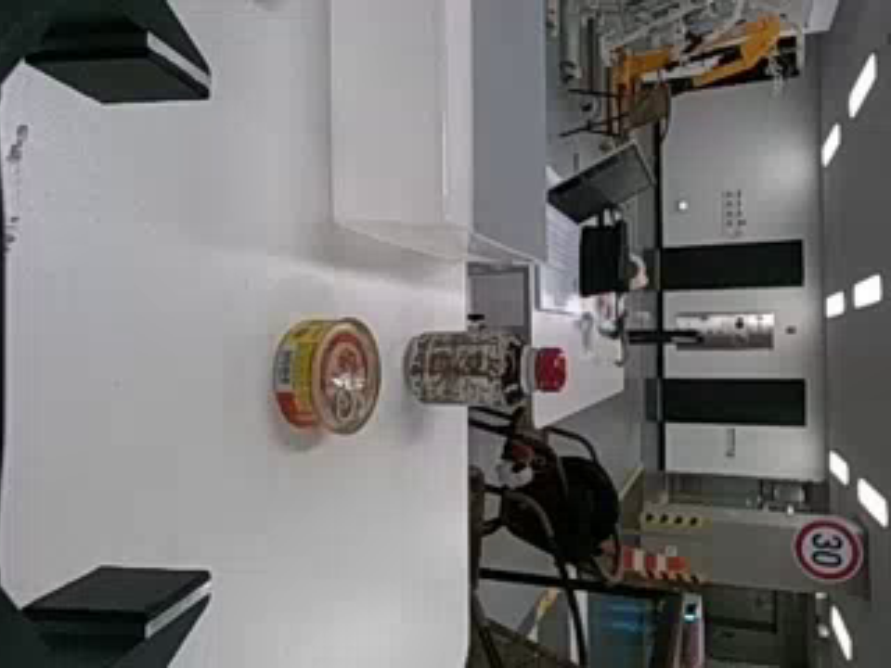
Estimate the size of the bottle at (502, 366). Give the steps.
True span ~ 13.5 cm
Opposite edges: (408, 357), (563, 373)
Span in pixels = sqrt((563 - 408)**2 + (373 - 357)**2) = 156 px
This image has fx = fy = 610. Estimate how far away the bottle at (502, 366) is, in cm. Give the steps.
Distance from the camera = focal length * true span / span in pixels = 610 * 13.5 / 156 = 52.8 cm
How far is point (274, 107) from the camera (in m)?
0.383
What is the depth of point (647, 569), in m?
4.760
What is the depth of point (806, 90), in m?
7.215
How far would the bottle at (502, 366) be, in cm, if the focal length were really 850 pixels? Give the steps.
Distance from the camera = focal length * true span / span in pixels = 850 * 13.5 / 156 = 73.6 cm
